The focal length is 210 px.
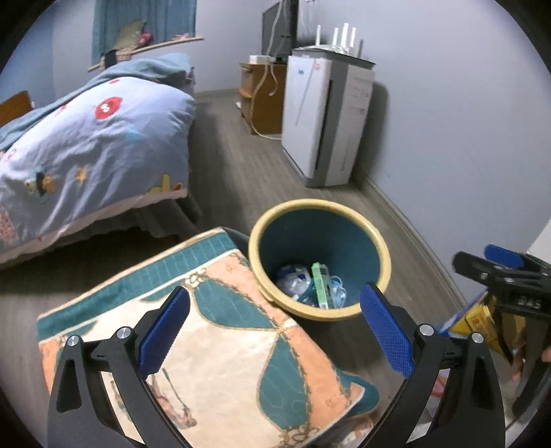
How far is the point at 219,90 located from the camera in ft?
7.826

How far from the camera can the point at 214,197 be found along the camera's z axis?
0.858 m

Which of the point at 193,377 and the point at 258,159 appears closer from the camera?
the point at 193,377

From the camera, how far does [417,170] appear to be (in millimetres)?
628

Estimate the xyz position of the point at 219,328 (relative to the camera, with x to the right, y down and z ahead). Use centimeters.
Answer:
(-8.4, 15.1, 28.3)

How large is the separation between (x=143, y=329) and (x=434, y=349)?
0.369 feet

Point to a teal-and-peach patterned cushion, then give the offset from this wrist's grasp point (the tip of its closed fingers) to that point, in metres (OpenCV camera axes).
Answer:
(220,348), offset (-0.080, 0.139, 0.132)

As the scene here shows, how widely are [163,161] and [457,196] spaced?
0.804 meters

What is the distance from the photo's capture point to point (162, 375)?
0.722 ft

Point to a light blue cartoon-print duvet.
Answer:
(93, 137)

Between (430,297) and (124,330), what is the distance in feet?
2.687

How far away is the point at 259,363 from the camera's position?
9.91 inches

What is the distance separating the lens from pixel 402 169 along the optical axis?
0.699 metres

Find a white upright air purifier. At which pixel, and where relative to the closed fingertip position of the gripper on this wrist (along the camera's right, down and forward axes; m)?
[323, 120], offset (0.182, -0.440, 0.586)

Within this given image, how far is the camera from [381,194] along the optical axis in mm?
842

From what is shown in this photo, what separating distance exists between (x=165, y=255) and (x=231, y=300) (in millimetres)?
160

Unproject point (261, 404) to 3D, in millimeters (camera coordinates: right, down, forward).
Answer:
(-19, 235, 208)

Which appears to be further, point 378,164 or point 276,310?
point 378,164

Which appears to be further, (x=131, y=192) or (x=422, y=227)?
(x=422, y=227)

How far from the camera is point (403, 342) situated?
0.061 meters
